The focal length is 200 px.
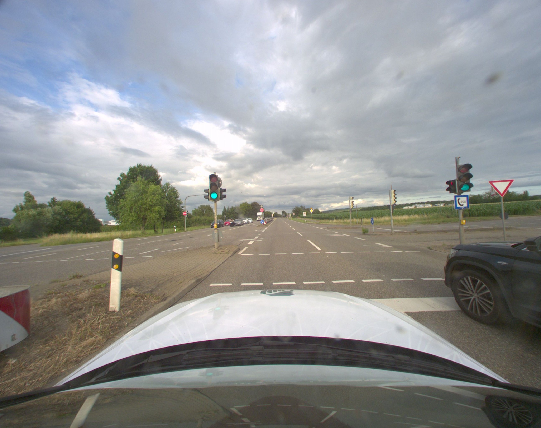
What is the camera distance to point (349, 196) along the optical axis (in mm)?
24319

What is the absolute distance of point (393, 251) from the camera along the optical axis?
27.9 feet

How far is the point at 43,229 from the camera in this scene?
2559 inches

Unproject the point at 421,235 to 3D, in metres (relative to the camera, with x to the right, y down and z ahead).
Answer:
(10.58, 1.59, 14.54)

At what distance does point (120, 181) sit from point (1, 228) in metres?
56.7

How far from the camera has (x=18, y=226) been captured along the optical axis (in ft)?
206

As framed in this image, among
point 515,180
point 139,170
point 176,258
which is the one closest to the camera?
point 176,258

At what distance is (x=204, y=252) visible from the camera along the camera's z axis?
8385mm

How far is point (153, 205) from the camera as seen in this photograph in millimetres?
31460

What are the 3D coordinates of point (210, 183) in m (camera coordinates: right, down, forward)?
(-2.88, -1.29, 9.08)

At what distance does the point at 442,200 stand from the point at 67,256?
62.7ft

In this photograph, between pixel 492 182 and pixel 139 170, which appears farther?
pixel 139 170

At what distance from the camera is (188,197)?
34015 millimetres

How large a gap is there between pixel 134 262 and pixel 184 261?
2153 mm

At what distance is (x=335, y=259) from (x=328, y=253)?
1.13 m

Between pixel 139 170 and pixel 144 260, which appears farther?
pixel 139 170

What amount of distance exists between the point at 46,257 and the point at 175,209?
25.2 metres

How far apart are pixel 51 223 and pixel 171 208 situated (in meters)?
64.2

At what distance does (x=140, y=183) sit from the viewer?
2995 cm

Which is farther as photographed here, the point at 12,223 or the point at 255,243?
the point at 12,223

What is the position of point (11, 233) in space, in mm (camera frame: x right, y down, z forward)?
(-76612, 5969, 59055)

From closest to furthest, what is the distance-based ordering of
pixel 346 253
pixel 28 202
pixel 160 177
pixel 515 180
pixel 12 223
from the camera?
pixel 346 253 → pixel 515 180 → pixel 160 177 → pixel 12 223 → pixel 28 202

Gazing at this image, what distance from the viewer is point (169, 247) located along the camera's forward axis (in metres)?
11.5
